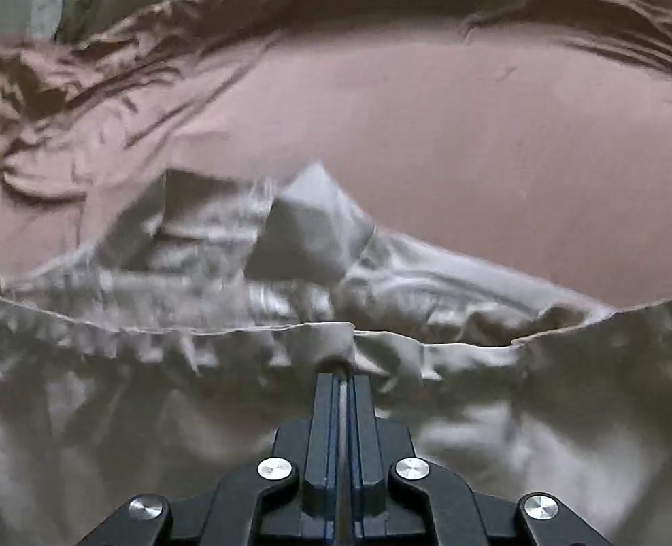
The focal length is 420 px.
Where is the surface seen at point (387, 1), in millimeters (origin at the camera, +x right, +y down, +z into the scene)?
(72, -390, 520)

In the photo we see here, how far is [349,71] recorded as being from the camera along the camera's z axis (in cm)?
49.9

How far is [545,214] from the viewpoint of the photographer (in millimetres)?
318

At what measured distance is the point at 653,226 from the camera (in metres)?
0.288

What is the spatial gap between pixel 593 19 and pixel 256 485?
63.8 centimetres

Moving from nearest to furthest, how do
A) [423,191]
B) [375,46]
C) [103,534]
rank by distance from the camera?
[103,534] < [423,191] < [375,46]

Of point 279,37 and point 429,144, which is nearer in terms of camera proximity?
point 429,144

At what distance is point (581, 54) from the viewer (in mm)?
445

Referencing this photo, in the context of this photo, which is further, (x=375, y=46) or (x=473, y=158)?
(x=375, y=46)

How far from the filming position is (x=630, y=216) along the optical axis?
29.9cm

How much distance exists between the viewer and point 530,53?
18.17 inches

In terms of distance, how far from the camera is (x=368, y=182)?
0.377 meters

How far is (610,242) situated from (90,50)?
960 millimetres

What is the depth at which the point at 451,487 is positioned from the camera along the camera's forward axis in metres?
0.073

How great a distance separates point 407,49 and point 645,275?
1.347 feet

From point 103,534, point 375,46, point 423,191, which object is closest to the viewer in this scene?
point 103,534

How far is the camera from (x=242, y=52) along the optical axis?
1.917ft

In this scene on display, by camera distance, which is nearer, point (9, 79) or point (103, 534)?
point (103, 534)

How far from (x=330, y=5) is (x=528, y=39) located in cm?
28.7

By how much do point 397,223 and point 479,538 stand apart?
0.296 meters

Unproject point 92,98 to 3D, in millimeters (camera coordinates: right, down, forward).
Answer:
(-451, -323, 647)

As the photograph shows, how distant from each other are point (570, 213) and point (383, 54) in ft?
1.116

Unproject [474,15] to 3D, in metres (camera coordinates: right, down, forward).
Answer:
(0.192, -0.360, 0.494)
